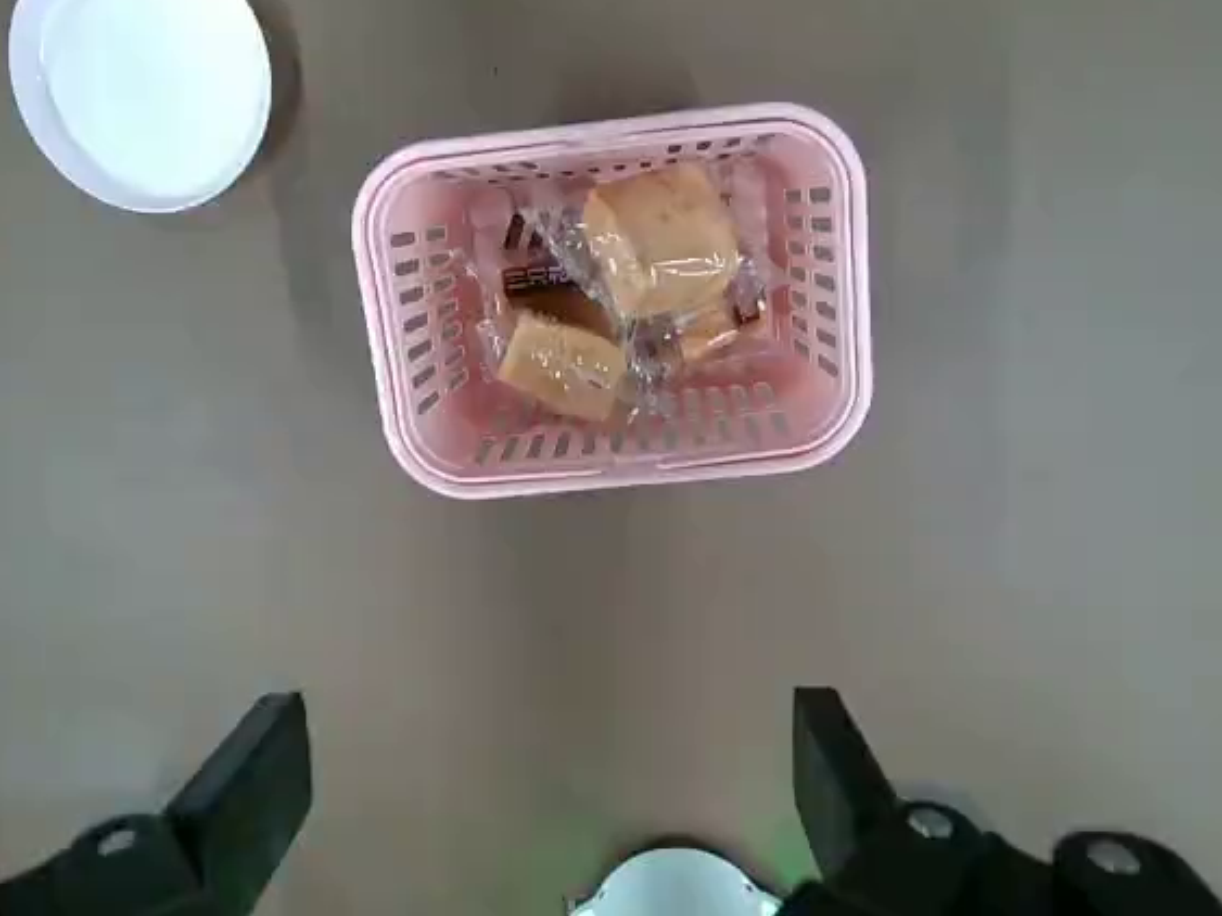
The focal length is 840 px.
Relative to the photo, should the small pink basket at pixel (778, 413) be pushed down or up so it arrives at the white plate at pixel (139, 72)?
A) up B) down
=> A) up
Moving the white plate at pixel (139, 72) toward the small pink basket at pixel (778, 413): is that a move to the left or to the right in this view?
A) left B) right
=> B) right
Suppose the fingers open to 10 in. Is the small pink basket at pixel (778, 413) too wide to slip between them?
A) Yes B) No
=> B) No
